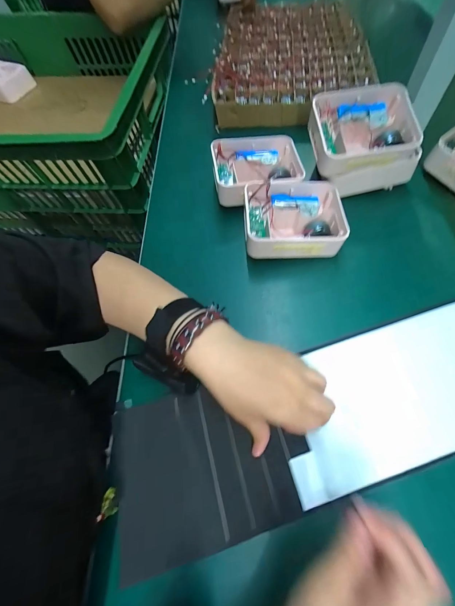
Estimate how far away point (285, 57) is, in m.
0.506
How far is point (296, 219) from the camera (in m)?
0.329
